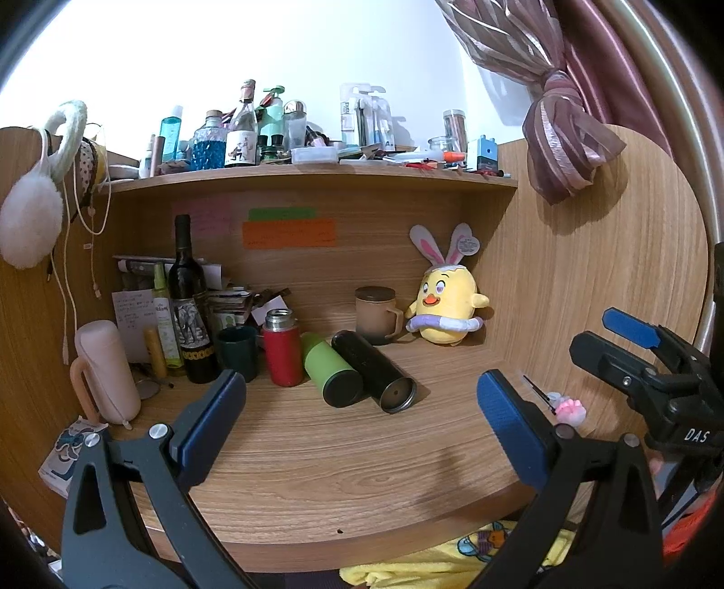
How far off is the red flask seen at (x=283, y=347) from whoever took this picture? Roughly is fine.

43 cm

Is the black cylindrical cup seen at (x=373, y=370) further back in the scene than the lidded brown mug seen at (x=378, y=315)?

no

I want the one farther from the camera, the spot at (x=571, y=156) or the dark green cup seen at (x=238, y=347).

the dark green cup seen at (x=238, y=347)

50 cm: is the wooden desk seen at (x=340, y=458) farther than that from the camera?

no

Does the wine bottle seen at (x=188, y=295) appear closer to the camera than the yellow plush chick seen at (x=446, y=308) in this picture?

yes

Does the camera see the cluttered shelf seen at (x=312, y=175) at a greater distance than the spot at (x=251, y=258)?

no

